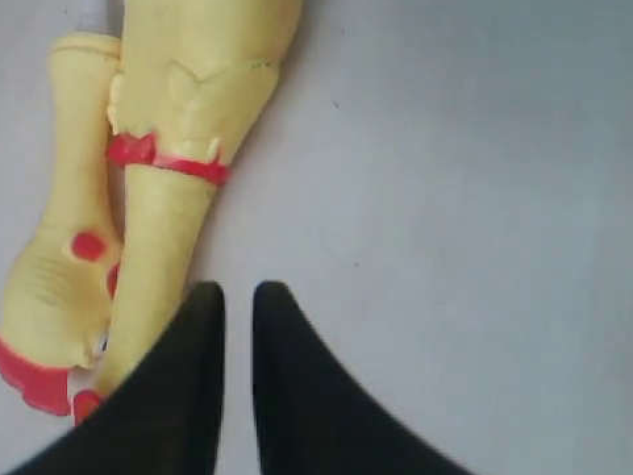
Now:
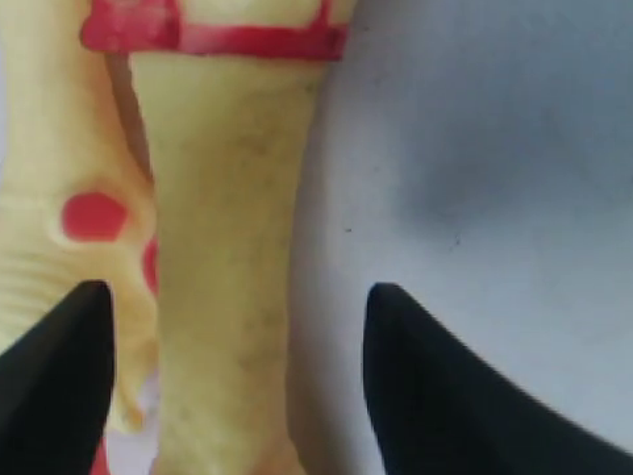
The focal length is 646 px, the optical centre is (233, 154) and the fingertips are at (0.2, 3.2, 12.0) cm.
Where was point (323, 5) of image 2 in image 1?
[216, 156]
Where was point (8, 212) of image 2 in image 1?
[43, 237]
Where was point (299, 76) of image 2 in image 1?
[201, 182]
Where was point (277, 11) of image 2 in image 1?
[197, 155]
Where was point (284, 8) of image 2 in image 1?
[200, 154]
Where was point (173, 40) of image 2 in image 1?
[150, 160]
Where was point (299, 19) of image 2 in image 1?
[206, 160]
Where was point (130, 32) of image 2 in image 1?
[132, 154]
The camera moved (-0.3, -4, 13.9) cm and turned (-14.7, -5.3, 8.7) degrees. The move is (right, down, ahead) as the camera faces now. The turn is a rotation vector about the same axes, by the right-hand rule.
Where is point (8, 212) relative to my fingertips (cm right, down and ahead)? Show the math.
Same point in image 1: (43, 237)
Lens distortion: small
Corrected for the turn = (43, 237) rotated by (14.7, 5.3, -8.7) degrees = (109, 94)
Parallax in y = 94 − 212 = -118 px
Pixels from centre = 94 − 154 = -60 px
Depth = (focal length × move down − pixels from centre × move ahead) / parallax = (646 × (-4) − (-60) × 13.9) / (-118) = (-2584 − (-834)) / (-118) = -1750 / (-118) = 14.8 cm
Right of the camera = (x − centre x) × depth / focal length = (8 − 233) × 14.8 / 646 = -5.2 cm
Down from the camera = (y − centre y) × depth / focal length = (212 − 154) × 14.8 / 646 = 1.3 cm
From the fingertips = (right, down, depth) − fingertips = (-5.2, 1.3, 14.8) − (0.2, 3.2, 12.0) = (-5.4, -1.9, 2.8) cm
Would closing now pinch that exact spot? no
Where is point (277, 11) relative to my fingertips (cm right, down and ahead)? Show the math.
Same point in image 1: (197, 155)
Lens distortion: small
Corrected for the turn = (197, 155) rotated by (14.7, 5.3, -8.7) degrees = (244, -13)
Parallax in x = 244 − 277 = -33 px
Pixels from centre = 244 − 233 = 11 px
Depth = (focal length × move right − pixels from centre × move ahead) / parallax = (646 × (-0.3) − 11 × 13.9) / (-33) = (-193.8 − 152.9) / (-33) = -346.7 / (-33) = 10.5 cm
Right of the camera = (x − centre x) × depth / focal length = (277 − 233) × 10.5 / 646 = 0.7 cm
Down from the camera = (y − centre y) × depth / focal length = (11 − 154) × 10.5 / 646 = -2.3 cm
From the fingertips = (right, down, depth) − fingertips = (0.7, -2.3, 10.5) − (0.2, 3.2, 12.0) = (0.5, -5.5, -1.5) cm
Would closing now pinch that exact spot? no
